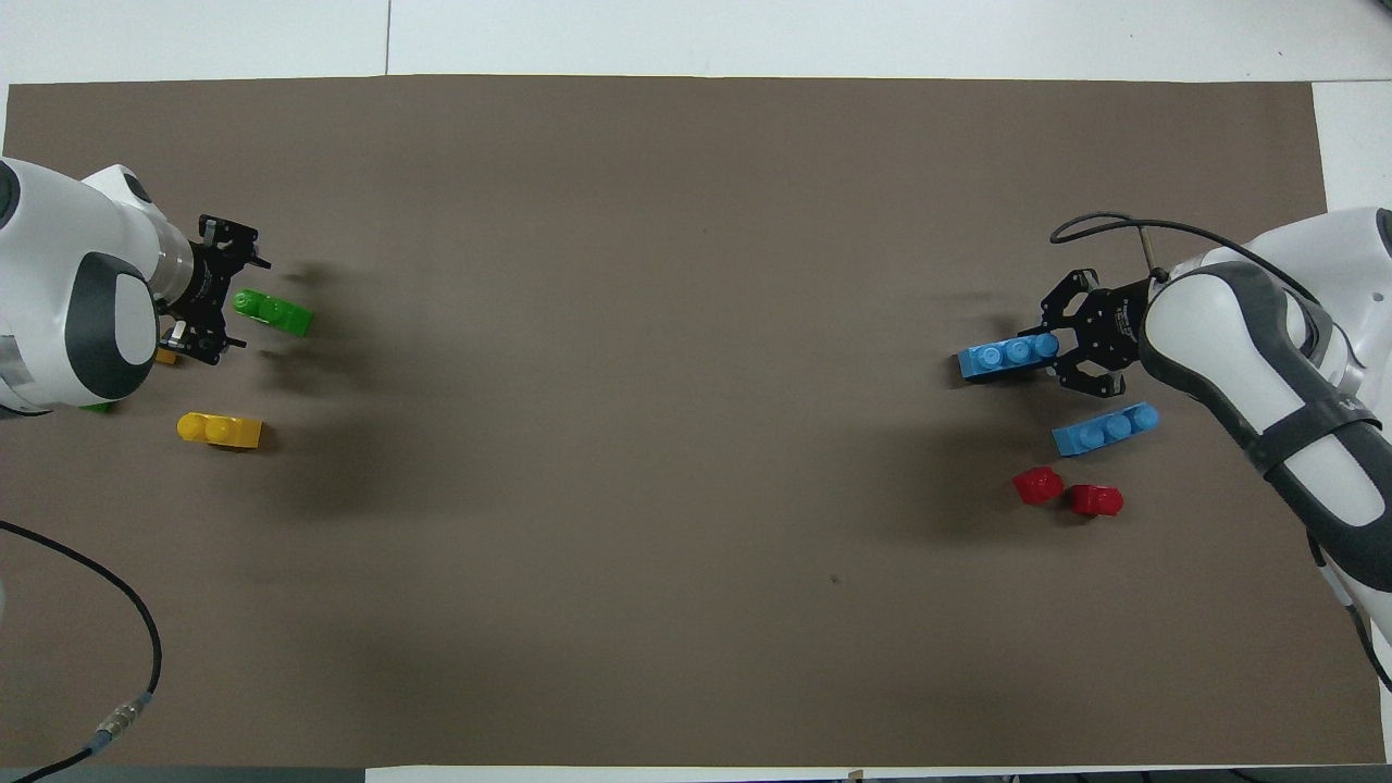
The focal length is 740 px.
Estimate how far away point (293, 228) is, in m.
0.879
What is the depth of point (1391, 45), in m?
0.902
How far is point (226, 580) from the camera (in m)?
0.833
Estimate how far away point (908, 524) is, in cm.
84.2
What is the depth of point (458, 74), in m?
0.895
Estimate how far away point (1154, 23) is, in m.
0.913
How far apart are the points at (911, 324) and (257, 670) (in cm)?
82.9
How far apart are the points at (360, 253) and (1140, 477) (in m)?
0.935
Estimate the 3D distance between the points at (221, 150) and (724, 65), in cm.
61.3
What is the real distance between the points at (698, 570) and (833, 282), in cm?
36.8
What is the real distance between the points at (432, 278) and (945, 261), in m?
0.604
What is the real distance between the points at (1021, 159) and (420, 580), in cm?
85.4
